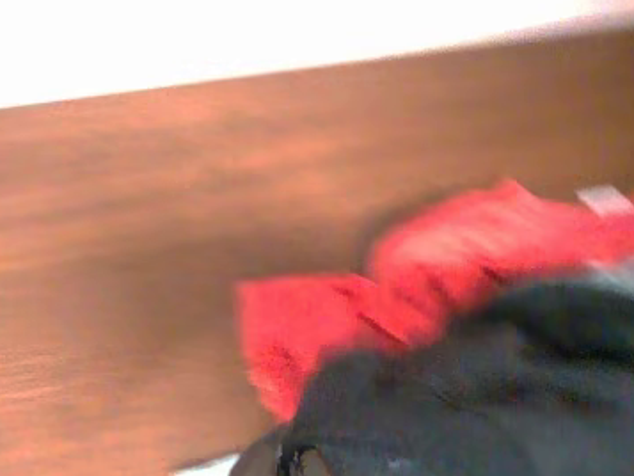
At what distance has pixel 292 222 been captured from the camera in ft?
1.460

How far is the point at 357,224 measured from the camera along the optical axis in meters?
0.449

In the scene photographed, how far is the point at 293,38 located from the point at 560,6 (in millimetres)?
238

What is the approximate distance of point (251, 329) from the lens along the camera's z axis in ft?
1.334

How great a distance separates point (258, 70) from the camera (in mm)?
500

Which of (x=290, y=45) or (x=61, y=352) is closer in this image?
(x=61, y=352)

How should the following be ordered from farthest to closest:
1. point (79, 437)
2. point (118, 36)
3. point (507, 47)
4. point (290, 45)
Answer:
1. point (507, 47)
2. point (290, 45)
3. point (118, 36)
4. point (79, 437)

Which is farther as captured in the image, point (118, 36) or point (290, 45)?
point (290, 45)

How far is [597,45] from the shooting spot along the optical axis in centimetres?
53.5

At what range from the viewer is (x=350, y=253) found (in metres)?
0.440

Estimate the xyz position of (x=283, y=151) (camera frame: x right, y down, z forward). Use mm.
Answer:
(-28, -69, 467)

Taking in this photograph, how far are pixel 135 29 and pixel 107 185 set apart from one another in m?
0.118

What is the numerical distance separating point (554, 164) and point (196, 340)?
32.0 centimetres

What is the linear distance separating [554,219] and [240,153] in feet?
0.819

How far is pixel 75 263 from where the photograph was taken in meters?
0.417

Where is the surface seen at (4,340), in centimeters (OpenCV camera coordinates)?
(-22.2, 7.2, 39.1)

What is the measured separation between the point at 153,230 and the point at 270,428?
6.73 inches

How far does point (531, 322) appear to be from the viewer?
1.216ft

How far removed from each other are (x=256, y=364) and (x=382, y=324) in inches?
3.63

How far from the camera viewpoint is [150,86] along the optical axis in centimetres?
47.8

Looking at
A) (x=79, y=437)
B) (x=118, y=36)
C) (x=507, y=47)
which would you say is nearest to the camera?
(x=79, y=437)

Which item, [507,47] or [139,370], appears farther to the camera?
[507,47]

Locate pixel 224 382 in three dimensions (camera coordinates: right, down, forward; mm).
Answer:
(-65, 101, 395)
